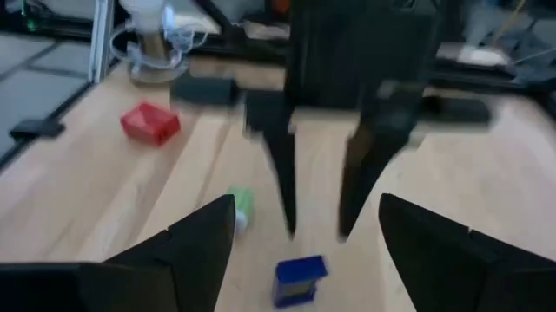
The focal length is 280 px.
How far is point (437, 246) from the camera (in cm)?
7.2
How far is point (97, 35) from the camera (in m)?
0.44
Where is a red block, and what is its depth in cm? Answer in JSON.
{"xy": [149, 122], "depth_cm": 34.7}
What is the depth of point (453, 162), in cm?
36.6
